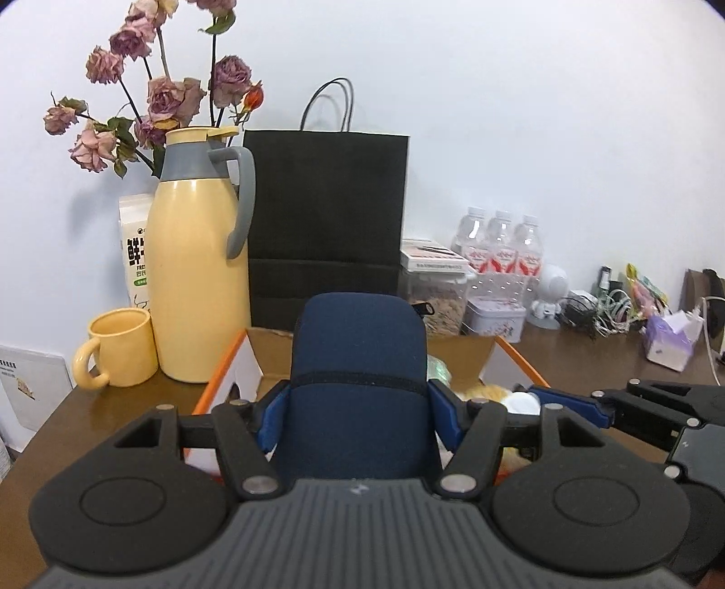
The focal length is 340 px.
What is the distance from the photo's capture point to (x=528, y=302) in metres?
0.671

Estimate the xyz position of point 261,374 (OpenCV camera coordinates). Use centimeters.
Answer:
(-12.7, 9.1, 41.4)

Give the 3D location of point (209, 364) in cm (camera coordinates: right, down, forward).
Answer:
(-18.9, 7.7, 38.9)

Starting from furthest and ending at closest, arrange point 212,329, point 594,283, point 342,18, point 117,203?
point 594,283, point 117,203, point 342,18, point 212,329

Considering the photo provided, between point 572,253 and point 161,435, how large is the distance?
0.832 meters

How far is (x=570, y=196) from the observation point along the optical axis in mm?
633

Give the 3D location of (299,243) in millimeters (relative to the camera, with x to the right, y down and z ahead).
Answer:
(-94, -90, 507)

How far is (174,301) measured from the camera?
1.170ft

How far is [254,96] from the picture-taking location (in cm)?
32.6

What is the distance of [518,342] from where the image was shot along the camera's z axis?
0.579 meters

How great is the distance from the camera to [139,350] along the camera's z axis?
0.364 m

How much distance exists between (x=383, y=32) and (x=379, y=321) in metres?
0.613

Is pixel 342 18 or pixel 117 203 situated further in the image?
pixel 117 203

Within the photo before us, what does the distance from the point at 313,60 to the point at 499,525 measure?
67.0 cm

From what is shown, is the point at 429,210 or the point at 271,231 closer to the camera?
the point at 271,231

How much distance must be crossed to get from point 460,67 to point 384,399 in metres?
0.663

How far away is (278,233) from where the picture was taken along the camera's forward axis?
500 mm

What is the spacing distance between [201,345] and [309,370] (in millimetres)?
295

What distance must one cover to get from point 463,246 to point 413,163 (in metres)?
0.181

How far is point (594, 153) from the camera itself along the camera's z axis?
603 millimetres

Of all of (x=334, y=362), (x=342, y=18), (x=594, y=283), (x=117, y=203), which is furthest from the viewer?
(x=594, y=283)

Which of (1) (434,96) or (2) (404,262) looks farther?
(1) (434,96)

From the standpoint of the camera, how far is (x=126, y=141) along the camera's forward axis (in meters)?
0.399
